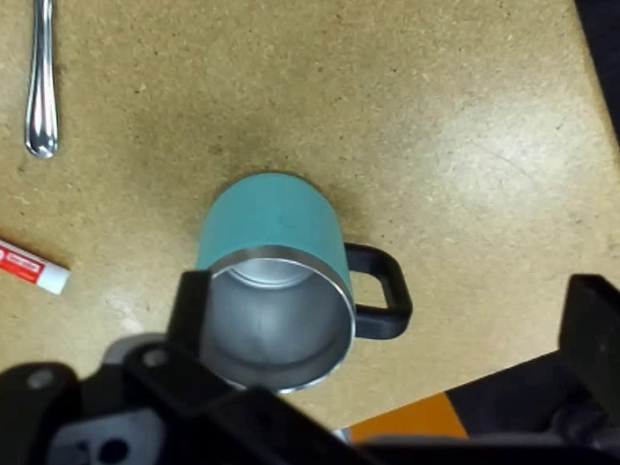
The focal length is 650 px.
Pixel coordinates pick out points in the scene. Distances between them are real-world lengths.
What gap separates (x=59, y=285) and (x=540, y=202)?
339 mm

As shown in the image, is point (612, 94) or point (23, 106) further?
point (612, 94)

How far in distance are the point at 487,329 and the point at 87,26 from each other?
35.4 centimetres

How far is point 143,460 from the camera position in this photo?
0.114 m

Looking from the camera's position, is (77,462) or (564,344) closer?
(77,462)

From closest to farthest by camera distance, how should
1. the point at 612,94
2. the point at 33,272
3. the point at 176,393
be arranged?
the point at 176,393
the point at 33,272
the point at 612,94

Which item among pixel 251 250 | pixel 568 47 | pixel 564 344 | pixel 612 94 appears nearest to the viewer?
pixel 564 344

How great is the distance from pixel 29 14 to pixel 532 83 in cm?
31.0

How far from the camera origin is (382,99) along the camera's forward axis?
0.409 m

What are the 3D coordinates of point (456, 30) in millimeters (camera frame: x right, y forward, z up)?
(87, 389, 121)

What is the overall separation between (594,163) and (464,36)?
126mm

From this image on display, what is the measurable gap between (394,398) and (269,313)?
161mm

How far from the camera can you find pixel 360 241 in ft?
1.507

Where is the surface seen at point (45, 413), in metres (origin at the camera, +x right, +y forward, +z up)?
(-0.040, 0.096, -0.027)

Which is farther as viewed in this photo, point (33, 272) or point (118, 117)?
point (33, 272)

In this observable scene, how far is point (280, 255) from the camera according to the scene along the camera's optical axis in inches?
12.93

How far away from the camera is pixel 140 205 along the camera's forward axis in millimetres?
442

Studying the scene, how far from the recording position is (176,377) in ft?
0.355

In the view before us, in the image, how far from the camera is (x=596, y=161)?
0.434 m

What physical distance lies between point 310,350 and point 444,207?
138mm

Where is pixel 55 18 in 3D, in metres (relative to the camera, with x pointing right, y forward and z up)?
(-0.154, 0.380, 0.130)

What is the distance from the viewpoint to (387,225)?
0.453m

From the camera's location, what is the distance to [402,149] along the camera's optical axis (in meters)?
0.426
